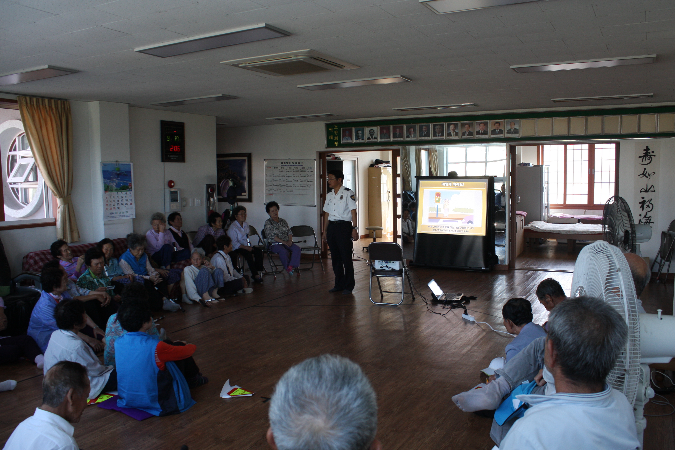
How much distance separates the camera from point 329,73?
5.30 meters

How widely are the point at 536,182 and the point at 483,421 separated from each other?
10124 millimetres

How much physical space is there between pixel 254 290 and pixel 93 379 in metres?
3.81

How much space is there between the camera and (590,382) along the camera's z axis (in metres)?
1.45

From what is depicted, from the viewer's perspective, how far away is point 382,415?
335cm

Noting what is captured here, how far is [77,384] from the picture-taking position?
7.33ft

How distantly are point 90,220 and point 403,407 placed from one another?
5.62 m

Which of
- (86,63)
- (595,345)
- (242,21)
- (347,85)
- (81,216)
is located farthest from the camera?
(81,216)

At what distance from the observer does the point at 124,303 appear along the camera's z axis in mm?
3361

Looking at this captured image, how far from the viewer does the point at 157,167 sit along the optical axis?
811 centimetres

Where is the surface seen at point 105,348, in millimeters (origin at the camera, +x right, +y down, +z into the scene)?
(-1784, 950, 3848)

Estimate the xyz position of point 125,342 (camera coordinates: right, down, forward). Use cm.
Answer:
(-144, 80, 339)

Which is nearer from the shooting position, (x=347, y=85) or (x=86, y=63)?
(x=86, y=63)

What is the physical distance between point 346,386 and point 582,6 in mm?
3276

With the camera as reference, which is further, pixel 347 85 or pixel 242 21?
pixel 347 85

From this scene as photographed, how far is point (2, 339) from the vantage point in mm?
4579

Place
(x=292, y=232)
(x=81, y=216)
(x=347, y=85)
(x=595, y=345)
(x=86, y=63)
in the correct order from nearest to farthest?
(x=595, y=345)
(x=86, y=63)
(x=347, y=85)
(x=81, y=216)
(x=292, y=232)

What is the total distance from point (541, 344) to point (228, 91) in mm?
5048

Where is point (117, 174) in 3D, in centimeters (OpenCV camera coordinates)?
(-320, -73, 725)

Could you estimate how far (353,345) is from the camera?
15.8ft

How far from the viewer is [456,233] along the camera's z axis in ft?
28.4

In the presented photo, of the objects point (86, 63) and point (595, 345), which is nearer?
point (595, 345)

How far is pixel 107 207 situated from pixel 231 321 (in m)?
2.84
